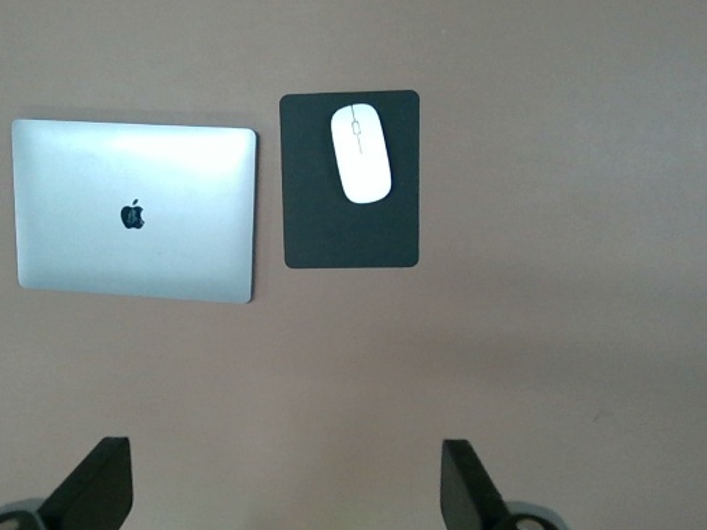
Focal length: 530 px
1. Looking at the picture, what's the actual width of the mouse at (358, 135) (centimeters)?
I'd estimate 5.6 cm.
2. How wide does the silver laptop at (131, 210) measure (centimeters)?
Roughly 20.9 cm.
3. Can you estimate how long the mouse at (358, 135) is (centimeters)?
About 11.2 cm.
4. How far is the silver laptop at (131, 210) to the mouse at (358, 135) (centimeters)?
I get 29.3 cm.
